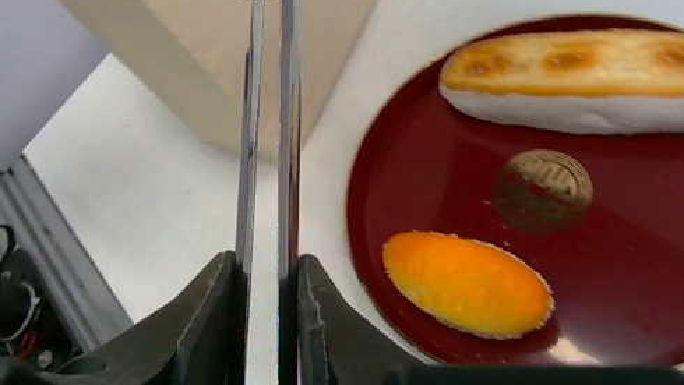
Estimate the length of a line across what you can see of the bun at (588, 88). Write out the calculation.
Actual size ≈ 7.6 cm
Endpoints: (588, 31), (588, 133)
Size in the image = 133 - 31 = 102 px
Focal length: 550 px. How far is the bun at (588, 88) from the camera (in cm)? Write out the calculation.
Depth = focal length · actual size / size in the image = 550 · 7.6 / 102 = 41.0 cm
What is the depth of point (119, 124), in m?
0.709
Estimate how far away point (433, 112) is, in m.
0.487
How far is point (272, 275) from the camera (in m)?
0.496
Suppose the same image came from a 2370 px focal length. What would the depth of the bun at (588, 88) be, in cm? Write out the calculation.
Depth = focal length · actual size / size in the image = 2370 · 7.6 / 102 = 176.6 cm
